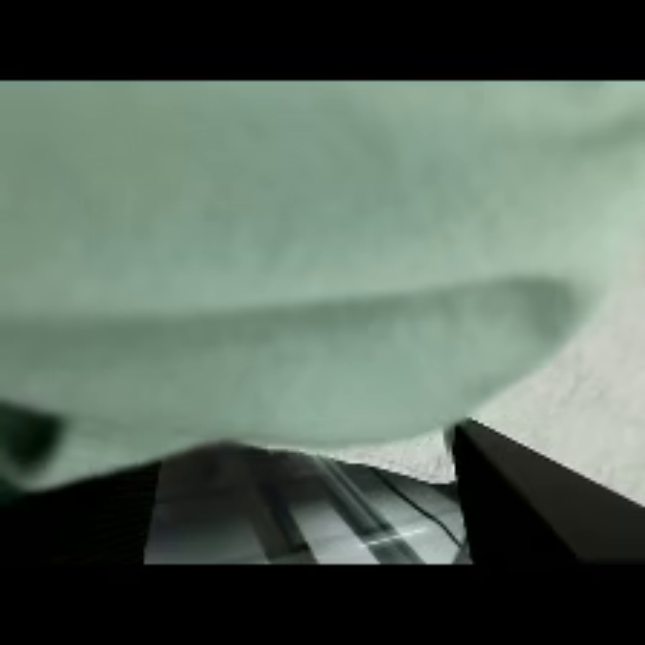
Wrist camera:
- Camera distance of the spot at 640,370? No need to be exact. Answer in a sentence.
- It's about 32 cm away.
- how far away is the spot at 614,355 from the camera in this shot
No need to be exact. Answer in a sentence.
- I'd estimate 30 cm.
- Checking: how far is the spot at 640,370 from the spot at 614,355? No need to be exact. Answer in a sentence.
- It's about 3 cm.
